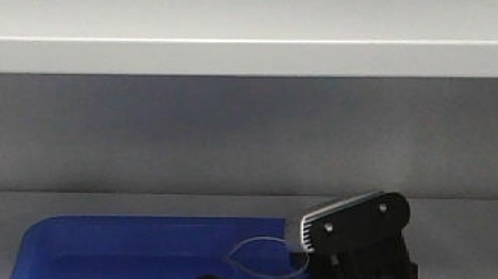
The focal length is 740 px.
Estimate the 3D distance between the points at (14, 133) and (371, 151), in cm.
38.3
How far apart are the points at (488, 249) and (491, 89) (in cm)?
16.9
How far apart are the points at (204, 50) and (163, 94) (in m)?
0.40
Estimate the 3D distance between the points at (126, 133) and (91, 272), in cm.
18.4
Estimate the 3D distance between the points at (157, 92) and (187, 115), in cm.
4.1
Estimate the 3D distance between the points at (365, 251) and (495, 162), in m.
0.42
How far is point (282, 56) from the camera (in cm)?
37.4
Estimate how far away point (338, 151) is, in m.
0.79
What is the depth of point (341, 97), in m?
0.77
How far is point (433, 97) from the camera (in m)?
0.77
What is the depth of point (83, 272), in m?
0.68
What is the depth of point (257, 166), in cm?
80.6
